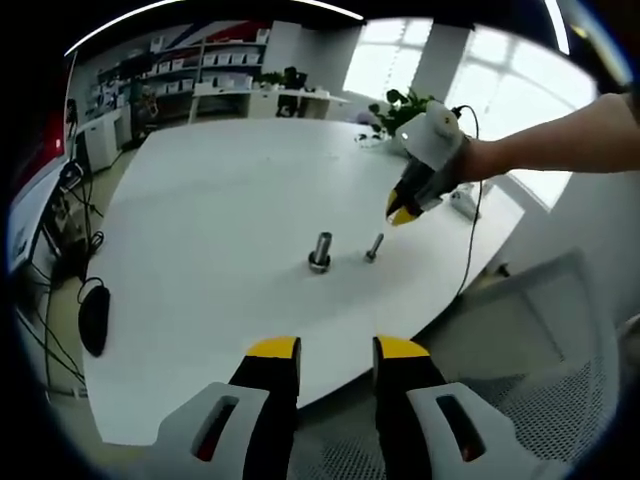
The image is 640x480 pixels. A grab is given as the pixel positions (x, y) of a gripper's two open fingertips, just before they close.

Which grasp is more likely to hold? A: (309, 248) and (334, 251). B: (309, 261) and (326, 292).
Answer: A

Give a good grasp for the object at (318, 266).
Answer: [[311, 249], [332, 252]]

